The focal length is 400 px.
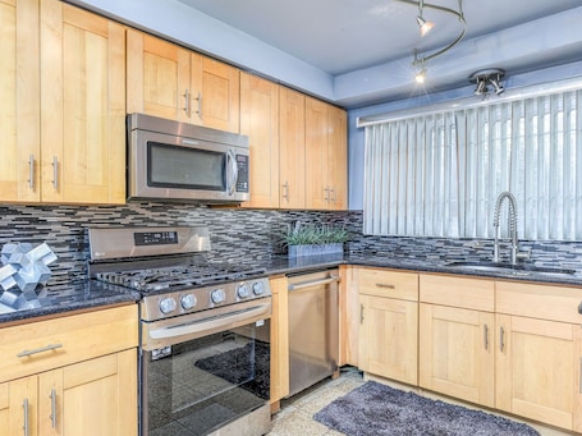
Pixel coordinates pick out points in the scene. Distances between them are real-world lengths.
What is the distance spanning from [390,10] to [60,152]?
196 centimetres

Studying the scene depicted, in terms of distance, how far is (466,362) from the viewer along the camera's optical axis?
2528 millimetres

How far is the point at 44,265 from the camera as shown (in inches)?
74.3

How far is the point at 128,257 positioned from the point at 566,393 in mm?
2546

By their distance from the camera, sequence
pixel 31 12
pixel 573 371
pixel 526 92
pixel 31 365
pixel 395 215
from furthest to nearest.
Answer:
pixel 395 215, pixel 526 92, pixel 573 371, pixel 31 12, pixel 31 365

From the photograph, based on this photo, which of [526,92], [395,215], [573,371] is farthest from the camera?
[395,215]

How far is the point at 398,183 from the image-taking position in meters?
3.45

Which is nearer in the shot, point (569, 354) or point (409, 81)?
point (569, 354)

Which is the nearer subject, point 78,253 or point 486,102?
point 78,253

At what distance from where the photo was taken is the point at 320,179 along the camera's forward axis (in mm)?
3419

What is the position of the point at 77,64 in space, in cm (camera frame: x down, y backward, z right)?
(-74, -194, -103)

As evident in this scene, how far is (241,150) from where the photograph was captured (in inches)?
103

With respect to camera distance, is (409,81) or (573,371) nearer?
(573,371)

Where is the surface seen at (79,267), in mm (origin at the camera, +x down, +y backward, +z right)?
(272, -2191, -1149)

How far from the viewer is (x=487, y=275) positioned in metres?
2.42

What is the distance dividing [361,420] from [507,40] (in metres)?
2.56

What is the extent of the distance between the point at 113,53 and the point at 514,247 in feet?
9.00

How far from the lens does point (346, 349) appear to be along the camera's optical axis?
3078mm

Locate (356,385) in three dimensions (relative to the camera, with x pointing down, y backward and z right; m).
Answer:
(1.23, -2.94, 0.48)

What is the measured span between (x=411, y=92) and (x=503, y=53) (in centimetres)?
77

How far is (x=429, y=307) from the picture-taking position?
2664mm

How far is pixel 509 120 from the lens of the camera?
2860mm

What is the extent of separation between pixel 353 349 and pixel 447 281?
3.02 feet
